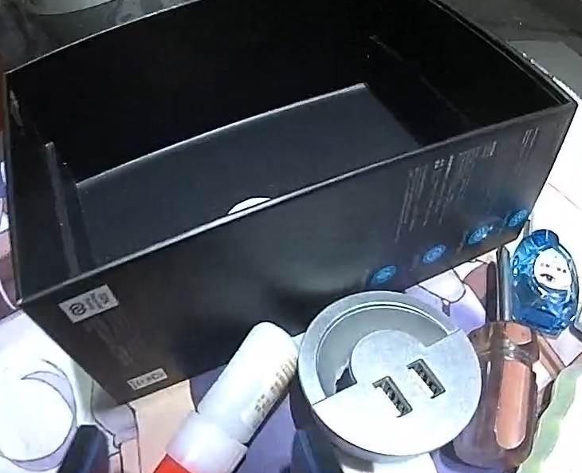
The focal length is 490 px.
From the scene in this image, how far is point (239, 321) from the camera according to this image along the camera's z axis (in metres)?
0.15

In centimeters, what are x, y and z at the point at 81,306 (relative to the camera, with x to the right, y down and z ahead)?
(-5.2, 1.7, 11.3)

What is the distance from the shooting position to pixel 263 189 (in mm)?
209

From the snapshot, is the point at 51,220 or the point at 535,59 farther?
the point at 535,59

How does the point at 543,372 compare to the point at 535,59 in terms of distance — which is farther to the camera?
the point at 535,59

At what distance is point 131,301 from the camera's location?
4.73 inches

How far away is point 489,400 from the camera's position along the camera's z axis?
0.13 meters

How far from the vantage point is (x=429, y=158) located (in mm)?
130

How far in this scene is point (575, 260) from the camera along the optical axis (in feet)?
0.62

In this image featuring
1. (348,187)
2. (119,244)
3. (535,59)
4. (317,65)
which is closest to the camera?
(348,187)

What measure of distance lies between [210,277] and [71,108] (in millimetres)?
114

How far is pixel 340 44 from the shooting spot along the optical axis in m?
0.22

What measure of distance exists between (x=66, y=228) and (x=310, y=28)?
137mm

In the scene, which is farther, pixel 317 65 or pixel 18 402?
pixel 317 65

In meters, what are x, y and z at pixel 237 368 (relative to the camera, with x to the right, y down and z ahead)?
(-0.016, 0.039, 0.142)

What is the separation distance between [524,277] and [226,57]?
0.493 feet

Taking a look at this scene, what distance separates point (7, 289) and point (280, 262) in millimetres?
133

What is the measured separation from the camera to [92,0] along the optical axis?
1.184ft

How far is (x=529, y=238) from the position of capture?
0.18m

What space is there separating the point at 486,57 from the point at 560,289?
0.290 feet

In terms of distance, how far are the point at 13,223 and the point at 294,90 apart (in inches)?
6.02

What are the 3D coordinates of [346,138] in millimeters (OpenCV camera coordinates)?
(26, -46, 224)

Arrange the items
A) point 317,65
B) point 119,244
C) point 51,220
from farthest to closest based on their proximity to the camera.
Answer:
point 317,65
point 119,244
point 51,220
